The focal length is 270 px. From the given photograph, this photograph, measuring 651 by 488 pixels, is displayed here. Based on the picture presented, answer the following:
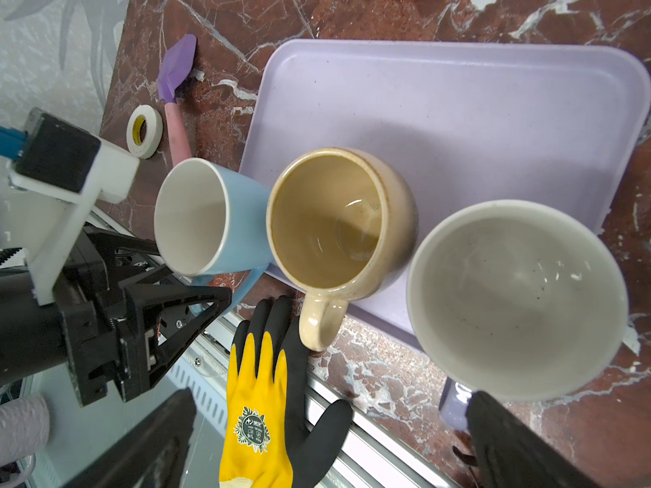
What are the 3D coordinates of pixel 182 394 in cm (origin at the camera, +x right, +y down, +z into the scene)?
(-4.7, 4.6, 9.1)

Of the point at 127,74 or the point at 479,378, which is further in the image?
the point at 127,74

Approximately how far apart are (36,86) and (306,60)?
48.9 centimetres

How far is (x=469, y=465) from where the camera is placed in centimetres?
20.3

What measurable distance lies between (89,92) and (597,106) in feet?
2.346

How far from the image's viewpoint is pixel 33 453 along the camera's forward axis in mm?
520

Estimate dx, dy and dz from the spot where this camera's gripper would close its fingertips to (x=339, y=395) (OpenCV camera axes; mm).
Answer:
(14, 83, 167)

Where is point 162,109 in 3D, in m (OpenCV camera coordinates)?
(-0.238, -0.184, 0.404)

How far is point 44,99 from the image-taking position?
0.467m

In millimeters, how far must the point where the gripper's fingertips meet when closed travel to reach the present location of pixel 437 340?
80

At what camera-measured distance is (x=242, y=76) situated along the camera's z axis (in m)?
0.333

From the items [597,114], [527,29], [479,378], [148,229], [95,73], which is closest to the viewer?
[479,378]

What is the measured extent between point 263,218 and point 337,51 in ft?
0.573

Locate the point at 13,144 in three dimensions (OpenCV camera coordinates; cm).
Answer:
(-14.4, -4.3, 12.8)

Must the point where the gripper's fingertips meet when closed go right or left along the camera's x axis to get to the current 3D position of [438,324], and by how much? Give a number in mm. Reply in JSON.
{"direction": "right", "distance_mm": 65}

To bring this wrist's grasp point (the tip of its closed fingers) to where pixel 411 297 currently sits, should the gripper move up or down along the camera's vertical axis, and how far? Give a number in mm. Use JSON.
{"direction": "up", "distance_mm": 24}

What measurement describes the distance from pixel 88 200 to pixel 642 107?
32.3 cm

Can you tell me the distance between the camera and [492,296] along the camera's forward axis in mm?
199

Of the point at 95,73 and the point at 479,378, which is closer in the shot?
the point at 479,378

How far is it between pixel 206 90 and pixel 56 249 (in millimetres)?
282

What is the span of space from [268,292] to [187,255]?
0.331 feet

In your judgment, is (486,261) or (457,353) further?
(486,261)

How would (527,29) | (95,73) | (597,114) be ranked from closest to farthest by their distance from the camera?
(597,114)
(527,29)
(95,73)

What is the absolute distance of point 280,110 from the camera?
0.984ft

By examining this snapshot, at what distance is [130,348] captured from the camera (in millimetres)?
161

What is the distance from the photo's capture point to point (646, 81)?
163mm

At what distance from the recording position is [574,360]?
0.399 feet
